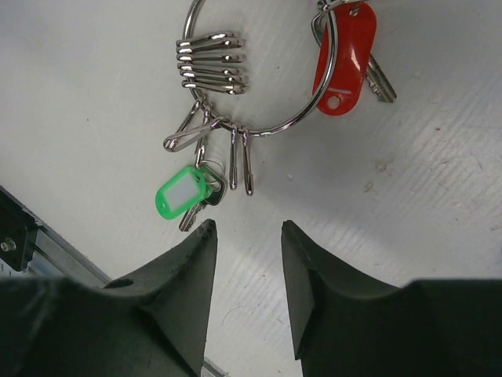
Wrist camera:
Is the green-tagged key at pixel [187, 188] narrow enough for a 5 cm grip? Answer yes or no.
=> yes
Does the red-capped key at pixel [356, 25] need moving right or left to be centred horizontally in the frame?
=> left
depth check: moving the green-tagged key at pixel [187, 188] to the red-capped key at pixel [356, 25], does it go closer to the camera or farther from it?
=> closer
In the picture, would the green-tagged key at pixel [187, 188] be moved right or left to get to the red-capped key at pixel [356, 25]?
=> right
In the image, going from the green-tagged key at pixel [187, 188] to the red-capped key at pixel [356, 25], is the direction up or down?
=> up
